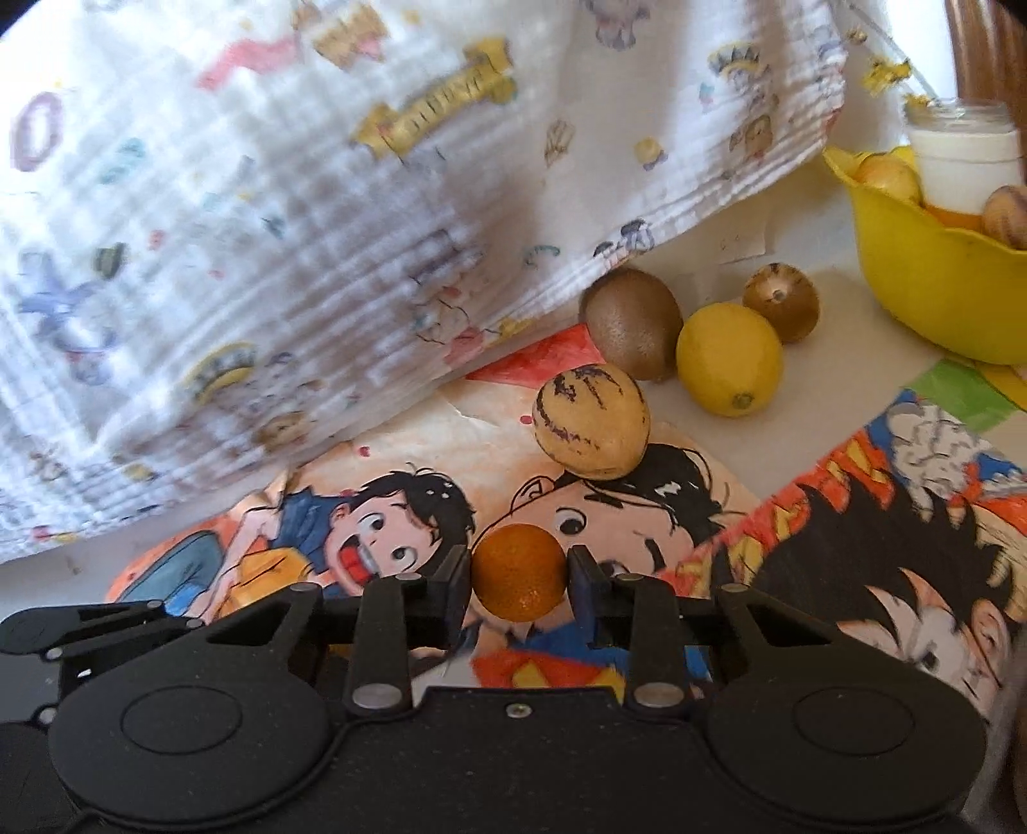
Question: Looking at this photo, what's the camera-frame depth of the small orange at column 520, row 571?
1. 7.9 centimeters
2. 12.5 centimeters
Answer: 2

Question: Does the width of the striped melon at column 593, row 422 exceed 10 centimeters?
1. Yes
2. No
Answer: 2

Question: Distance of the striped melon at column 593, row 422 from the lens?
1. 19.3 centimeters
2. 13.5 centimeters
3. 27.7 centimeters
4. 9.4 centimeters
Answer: 1

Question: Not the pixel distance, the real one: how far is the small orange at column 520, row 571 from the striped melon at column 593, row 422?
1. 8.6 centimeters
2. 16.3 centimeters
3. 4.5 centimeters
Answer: 1

